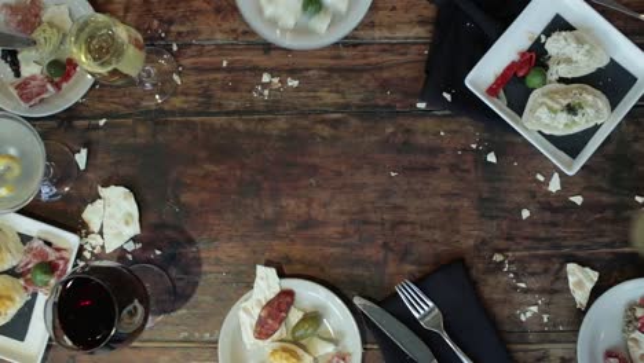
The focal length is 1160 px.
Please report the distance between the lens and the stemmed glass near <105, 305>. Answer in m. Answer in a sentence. The camera is 1.22 metres from the stemmed glass near <105, 305>.
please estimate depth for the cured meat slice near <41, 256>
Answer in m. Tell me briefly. About 1.31 metres.
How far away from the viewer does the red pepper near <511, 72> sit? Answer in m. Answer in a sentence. The camera is 1.27 metres from the red pepper near <511, 72>.
